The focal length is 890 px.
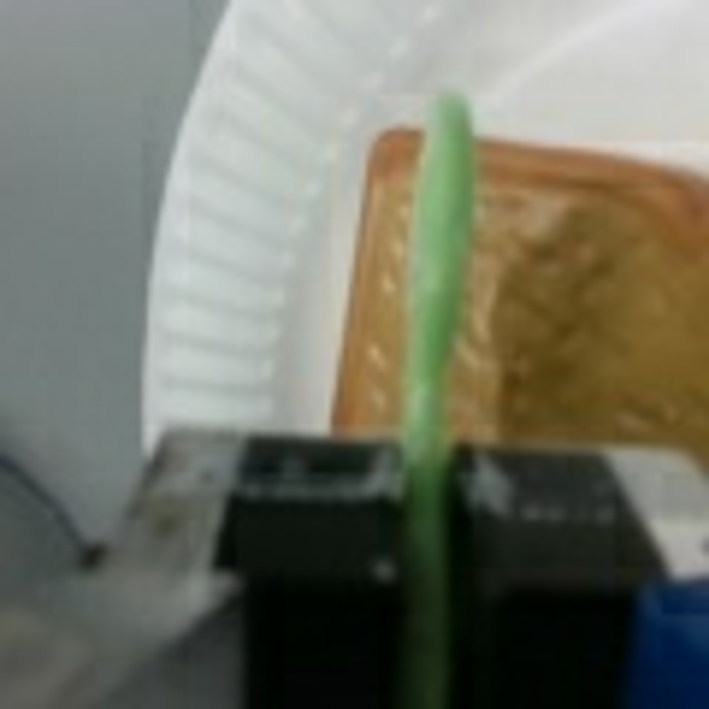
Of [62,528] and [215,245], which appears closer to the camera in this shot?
[215,245]

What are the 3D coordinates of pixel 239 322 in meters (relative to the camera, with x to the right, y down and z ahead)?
(-0.028, -0.012, 0.175)

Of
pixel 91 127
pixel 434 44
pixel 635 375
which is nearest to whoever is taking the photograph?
pixel 635 375

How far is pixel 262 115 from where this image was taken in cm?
16.1

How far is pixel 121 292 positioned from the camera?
227mm

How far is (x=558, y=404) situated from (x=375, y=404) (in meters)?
0.034

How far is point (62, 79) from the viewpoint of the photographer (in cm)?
23.4

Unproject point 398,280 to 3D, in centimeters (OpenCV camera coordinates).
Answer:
(0.2, -1.6, 14.1)

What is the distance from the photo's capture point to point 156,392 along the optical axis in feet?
0.605

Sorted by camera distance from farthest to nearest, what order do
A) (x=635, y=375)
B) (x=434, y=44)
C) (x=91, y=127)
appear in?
(x=91, y=127) → (x=434, y=44) → (x=635, y=375)

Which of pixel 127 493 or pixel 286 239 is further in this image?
pixel 127 493

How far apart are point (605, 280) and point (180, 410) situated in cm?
9.7

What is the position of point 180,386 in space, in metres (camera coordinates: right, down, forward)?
(-0.041, 0.001, 0.182)

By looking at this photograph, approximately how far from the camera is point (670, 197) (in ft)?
0.373

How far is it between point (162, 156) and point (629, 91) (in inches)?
4.74

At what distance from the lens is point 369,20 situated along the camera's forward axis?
0.489 ft

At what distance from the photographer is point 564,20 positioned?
0.447 ft

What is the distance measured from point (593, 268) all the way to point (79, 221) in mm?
160

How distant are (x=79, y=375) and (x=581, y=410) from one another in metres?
0.160

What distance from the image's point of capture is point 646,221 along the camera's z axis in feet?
0.380

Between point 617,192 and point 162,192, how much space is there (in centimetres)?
12.9

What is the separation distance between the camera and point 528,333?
0.126 m

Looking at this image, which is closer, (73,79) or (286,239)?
(286,239)
